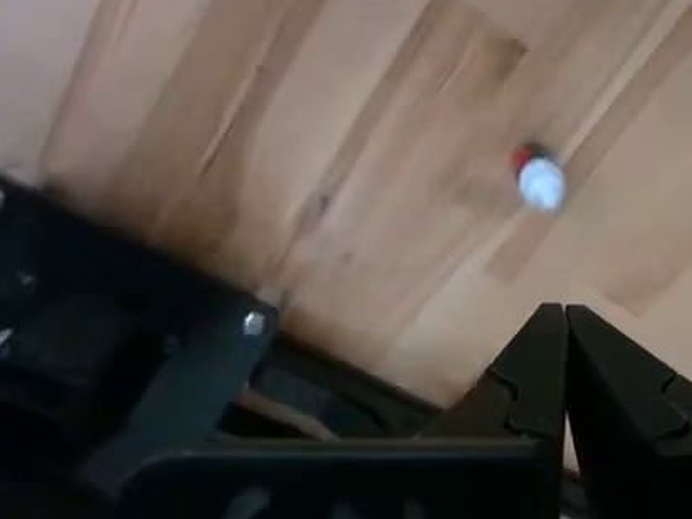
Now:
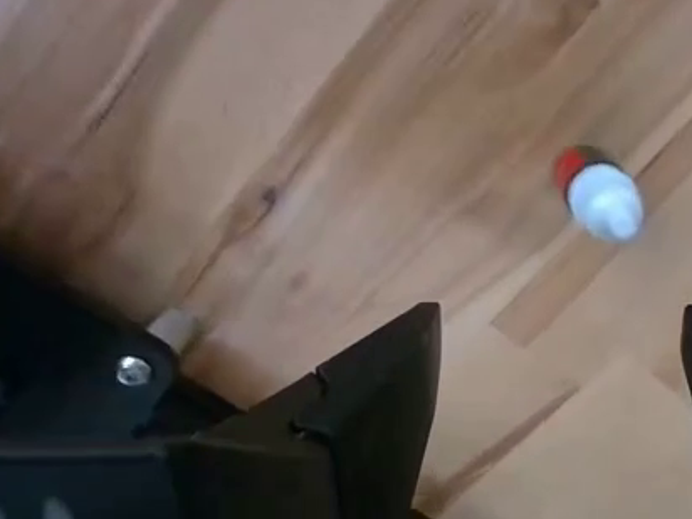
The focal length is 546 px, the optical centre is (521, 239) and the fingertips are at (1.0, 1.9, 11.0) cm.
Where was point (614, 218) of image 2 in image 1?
[546, 197]
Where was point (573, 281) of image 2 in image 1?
[536, 236]
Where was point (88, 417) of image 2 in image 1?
[227, 355]
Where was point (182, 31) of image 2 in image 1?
[257, 101]
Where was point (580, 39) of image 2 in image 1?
[517, 75]
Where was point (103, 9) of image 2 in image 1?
[207, 93]
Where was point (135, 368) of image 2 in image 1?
[256, 321]
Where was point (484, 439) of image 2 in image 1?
[489, 351]
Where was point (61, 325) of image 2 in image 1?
[205, 298]
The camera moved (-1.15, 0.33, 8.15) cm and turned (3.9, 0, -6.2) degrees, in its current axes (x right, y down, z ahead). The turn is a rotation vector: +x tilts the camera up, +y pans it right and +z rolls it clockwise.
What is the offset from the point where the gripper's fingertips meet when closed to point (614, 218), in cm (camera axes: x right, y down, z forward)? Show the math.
Match in image 1: (546, 197)
Lens distortion: small
Without the rotation = (546, 197) rotated by (-3.9, 0, 6.2) degrees = (548, 237)
Disparity in x = 548 - 614 = -66 px
Pixels from centre = 548 - 521 = 27 px
Depth = (focal length * move right - pixels from centre * move ahead) / disparity = (546 * (-1.15) - 27 * 8.15) / (-66) = (-627.9 - 220.05) / (-66) = -847.95 / (-66) = 12.8 cm
Right of the camera = (x - centre x) * depth / focal length = (614 - 521) * 12.8 / 546 = 2.2 cm
Down from the camera = (y - centre y) * depth / focal length = (218 - 239) * 12.8 / 546 = -0.5 cm
From the fingertips = (right, down, depth) - fingertips = (2.2, -0.5, 12.8) - (1.0, 1.9, 11.0) = (1.2, -2.4, 1.8) cm
Would the fingertips close on that exact spot? no
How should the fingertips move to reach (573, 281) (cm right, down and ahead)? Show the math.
Match in image 1: (536, 236)
Lens distortion: small
Without the rotation = (536, 236) rotated by (-3.9, 0, 6.2) degrees = (534, 275)
Disparity in x = 534 - 573 = -39 px
Pixels from centre = 534 - 521 = 13 px
Depth = (focal length * move right - pixels from centre * move ahead) / disparity = (546 * (-1.15) - 13 * 8.15) / (-39) = (-627.9 - 105.95) / (-39) = -733.85 / (-39) = 18.8 cm
Right of the camera = (x - centre x) * depth / focal length = (573 - 521) * 18.8 / 546 = 1.8 cm
Down from the camera = (y - centre y) * depth / focal length = (281 - 239) * 18.8 / 546 = 1.4 cm
From the fingertips = (right, down, depth) - fingertips = (1.8, 1.4, 18.8) - (1.0, 1.9, 11.0) = (0.8, -0.5, 7.8) cm
Would the fingertips close on that exact spot? no
